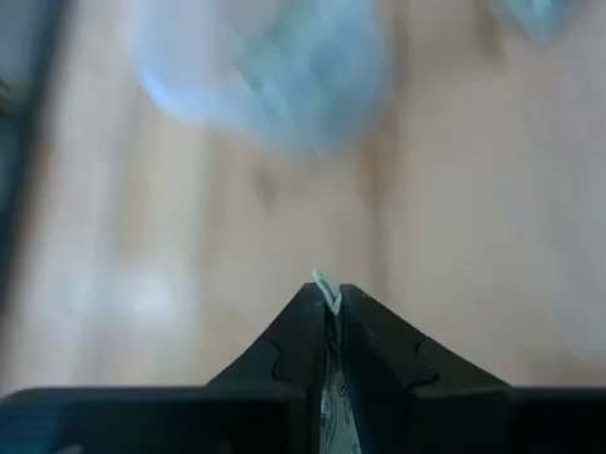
Of point (558,382) and point (56,38), which has the smaller depth? point (558,382)
Depth to point (112,241), please. 304 millimeters
From the camera, how far is point (136,75)? 341 millimeters
I'd like the distance from the camera to point (463,112). 191 millimeters
Which one is more in the foreground, point (418,361) or point (183,203)? point (418,361)
